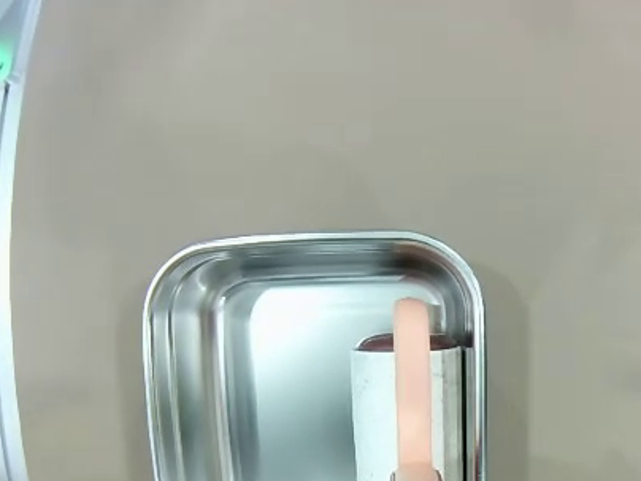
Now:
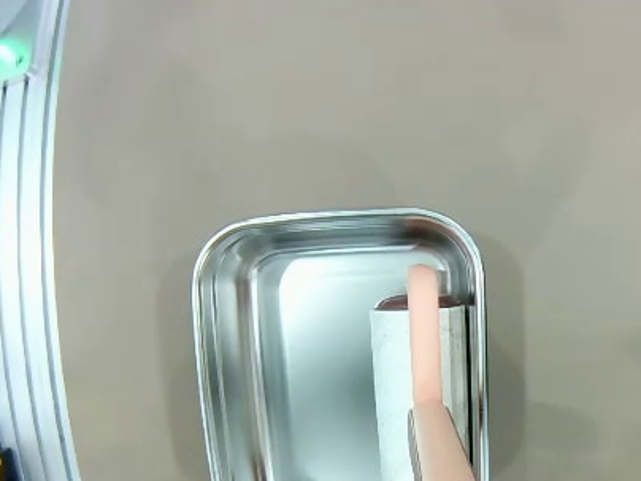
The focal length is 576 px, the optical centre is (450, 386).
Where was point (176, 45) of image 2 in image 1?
[149, 46]
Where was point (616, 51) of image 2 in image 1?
[636, 60]
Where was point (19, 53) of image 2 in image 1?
[0, 59]
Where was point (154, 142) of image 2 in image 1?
[119, 152]
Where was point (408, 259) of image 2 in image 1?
[396, 291]
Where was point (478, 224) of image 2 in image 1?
[478, 252]
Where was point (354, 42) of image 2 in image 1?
[342, 43]
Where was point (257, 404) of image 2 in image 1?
[223, 451]
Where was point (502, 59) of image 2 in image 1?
[508, 65]
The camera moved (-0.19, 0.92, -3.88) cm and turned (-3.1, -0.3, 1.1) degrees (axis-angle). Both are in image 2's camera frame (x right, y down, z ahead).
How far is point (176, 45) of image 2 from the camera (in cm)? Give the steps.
Same point in image 1: (149, 46)
Lens distortion: too large to triangulate
Depth ~ 25.9 cm
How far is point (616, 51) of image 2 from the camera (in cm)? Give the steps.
Same point in image 1: (636, 60)
Lens distortion: too large to triangulate
Depth ~ 27.1 cm
